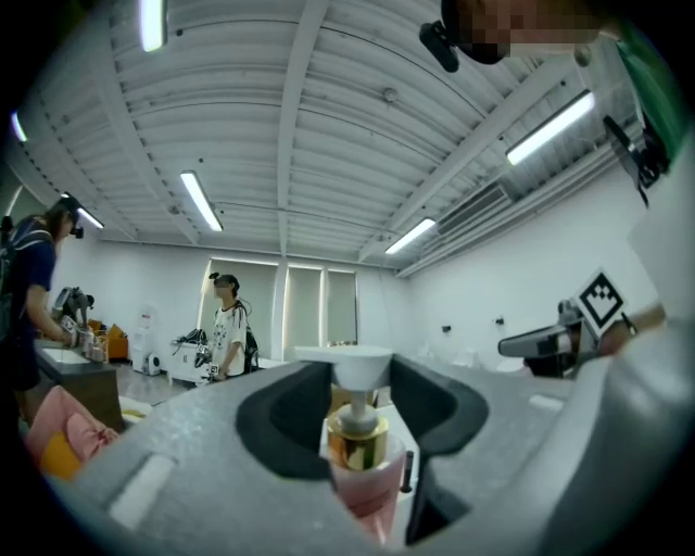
[request] distance from the ribbed ceiling @ x=326, y=131 to the spot at pixel x=362, y=189? Give it in meters. Digits only.
[reply] 0.9
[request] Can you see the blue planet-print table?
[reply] no
[request] Please tell me the depth of the spot at pixel x=397, y=268 as seen from the camera. Give it in meters. Digits only.
[reply] 4.3
